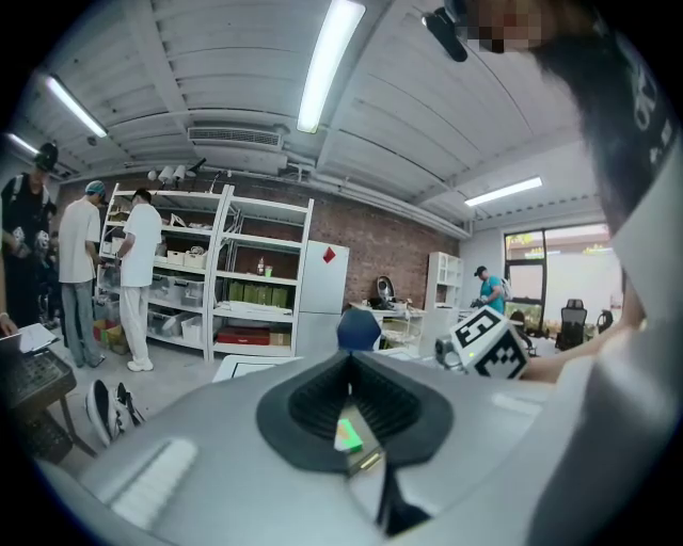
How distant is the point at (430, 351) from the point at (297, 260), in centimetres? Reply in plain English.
Straight-line distance, the point at (297, 260) to the point at (430, 351): 276.4 cm.
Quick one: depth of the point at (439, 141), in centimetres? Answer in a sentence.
The point at (439, 141) has a depth from the camera of 146.3 cm.
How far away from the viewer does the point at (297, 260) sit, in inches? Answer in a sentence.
The z-distance from the camera to the point at (297, 260) is 91.1 in.
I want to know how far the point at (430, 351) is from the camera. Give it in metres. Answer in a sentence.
Along the camera's viewing axis, the point at (430, 351) is 2.521 m out.
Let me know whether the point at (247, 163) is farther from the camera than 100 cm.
yes
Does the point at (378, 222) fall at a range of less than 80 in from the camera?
no
